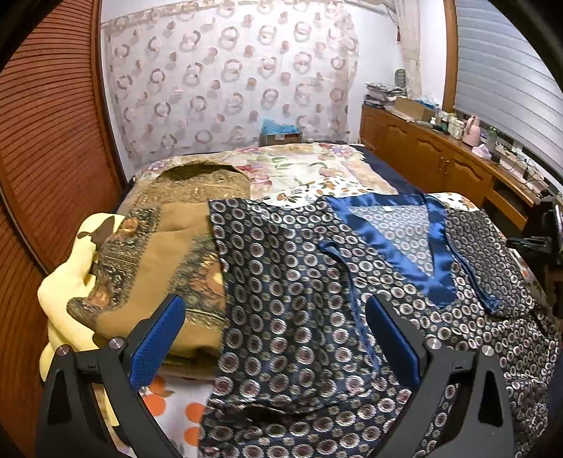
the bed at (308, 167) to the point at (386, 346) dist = 105.0cm
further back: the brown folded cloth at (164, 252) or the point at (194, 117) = The point at (194, 117)
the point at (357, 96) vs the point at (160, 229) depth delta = 151.2cm
